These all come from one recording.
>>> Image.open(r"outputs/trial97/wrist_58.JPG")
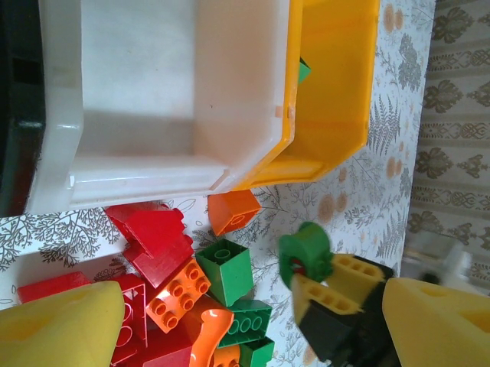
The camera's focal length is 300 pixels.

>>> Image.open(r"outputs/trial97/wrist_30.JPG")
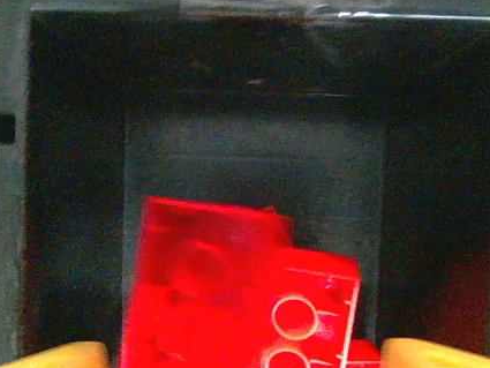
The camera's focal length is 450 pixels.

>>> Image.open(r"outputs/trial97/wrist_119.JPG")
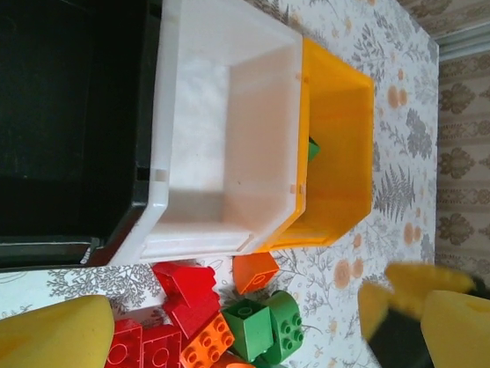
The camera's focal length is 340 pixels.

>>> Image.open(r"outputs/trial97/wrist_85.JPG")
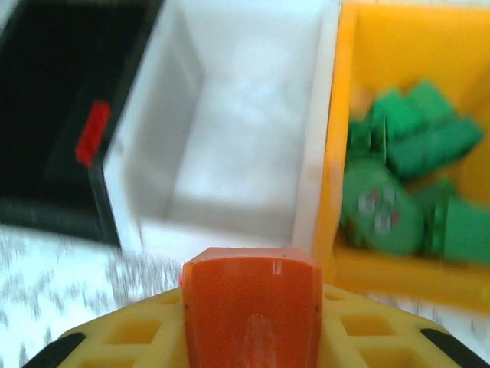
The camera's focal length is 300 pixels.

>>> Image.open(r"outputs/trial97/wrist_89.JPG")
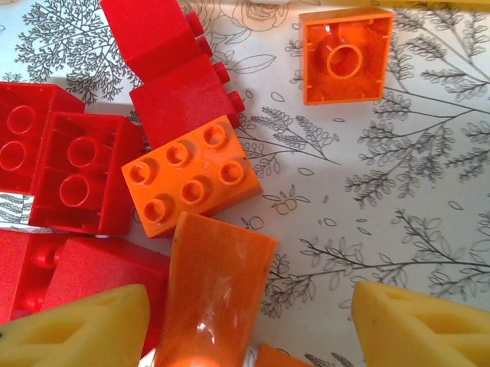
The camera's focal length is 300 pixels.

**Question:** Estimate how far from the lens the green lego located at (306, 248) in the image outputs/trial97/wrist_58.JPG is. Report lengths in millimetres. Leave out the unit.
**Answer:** 256

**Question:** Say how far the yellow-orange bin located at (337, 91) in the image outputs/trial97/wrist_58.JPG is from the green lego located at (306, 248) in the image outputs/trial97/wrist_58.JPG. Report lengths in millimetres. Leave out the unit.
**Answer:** 143

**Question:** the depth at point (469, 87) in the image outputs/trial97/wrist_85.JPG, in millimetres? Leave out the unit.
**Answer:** 215

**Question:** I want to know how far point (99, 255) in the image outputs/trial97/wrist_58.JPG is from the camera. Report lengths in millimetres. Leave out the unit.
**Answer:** 190

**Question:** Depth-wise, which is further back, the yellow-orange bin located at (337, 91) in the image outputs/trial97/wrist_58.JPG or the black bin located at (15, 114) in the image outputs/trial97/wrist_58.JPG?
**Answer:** yellow-orange bin

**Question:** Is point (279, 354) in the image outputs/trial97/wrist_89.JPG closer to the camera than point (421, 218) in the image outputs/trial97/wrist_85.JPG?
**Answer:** Yes.

